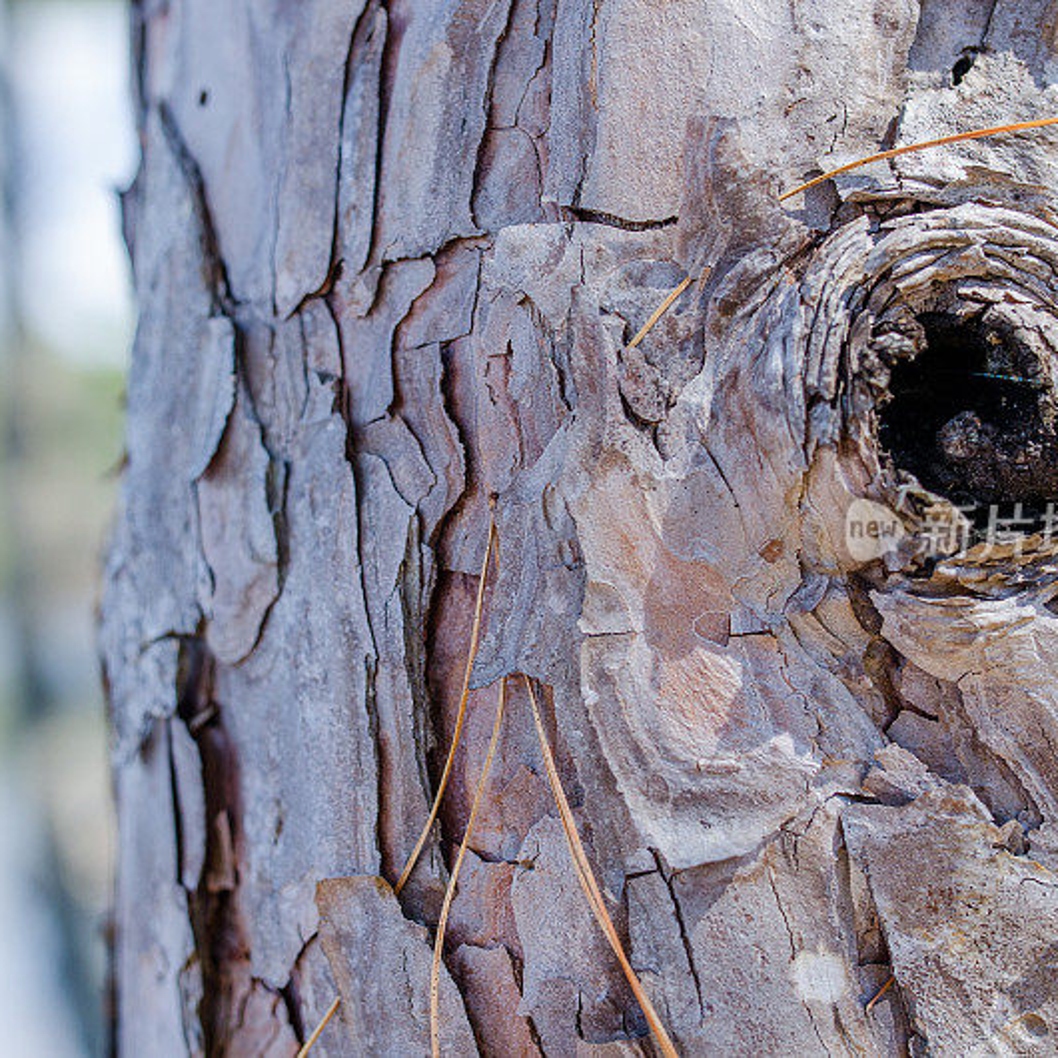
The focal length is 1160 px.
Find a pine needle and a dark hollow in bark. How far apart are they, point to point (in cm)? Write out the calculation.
Pine needle: pixel (460, 713), depth ~ 26.5 cm
Dark hollow in bark: pixel (987, 422), depth ~ 24.9 cm
Gap in the image plane ~ 13.1 cm
Depth gap = 26.5 - 24.9 = 1.6 cm
Distance = sqrt(gap in the image plane**2 + depth gap**2) = sqrt(13.1**2 + 1.6**2) = 13.2 cm
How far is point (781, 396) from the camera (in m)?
0.233
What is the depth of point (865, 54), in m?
0.246
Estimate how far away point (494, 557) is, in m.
0.259
